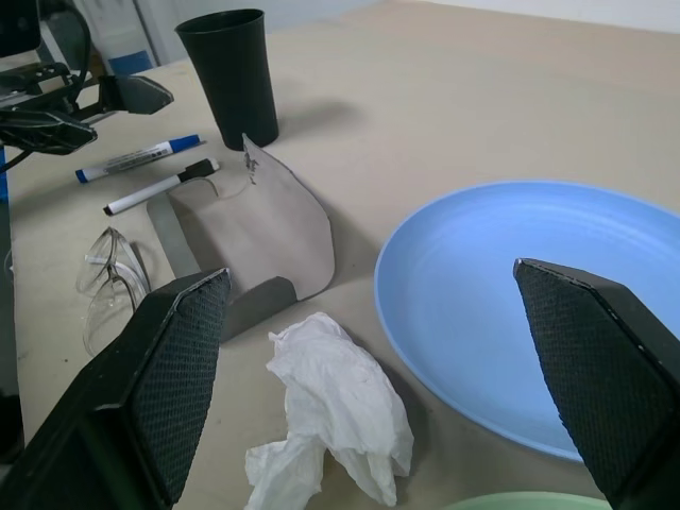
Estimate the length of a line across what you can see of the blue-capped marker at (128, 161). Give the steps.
Physical size ≈ 12.8 cm
Edges: (78, 178), (199, 138)
Apparent size = √((199 - 78)² + (178 - 138)²) = 127 px
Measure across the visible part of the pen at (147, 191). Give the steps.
Physical size ≈ 11.2 cm
Edges: (103, 210), (217, 162)
Apparent size = √((217 - 103)² + (210 - 162)²) = 124 px
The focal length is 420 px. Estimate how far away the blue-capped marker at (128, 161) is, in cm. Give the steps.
Distance = focal length × physical size / apparent size = 420 × 12.8 / 127 = 42.3 cm
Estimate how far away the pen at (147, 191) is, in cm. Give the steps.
Distance = focal length × physical size / apparent size = 420 × 11.2 / 124 = 37.9 cm
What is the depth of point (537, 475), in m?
0.17
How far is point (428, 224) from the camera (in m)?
0.27
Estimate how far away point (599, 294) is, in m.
0.07
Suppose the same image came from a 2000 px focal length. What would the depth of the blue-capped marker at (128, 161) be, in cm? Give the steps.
Distance = focal length × physical size / apparent size = 2000 × 12.8 / 127 = 201.6 cm
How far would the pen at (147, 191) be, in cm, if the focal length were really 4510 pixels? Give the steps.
Distance = focal length × physical size / apparent size = 4510 × 11.2 / 124 = 407.4 cm
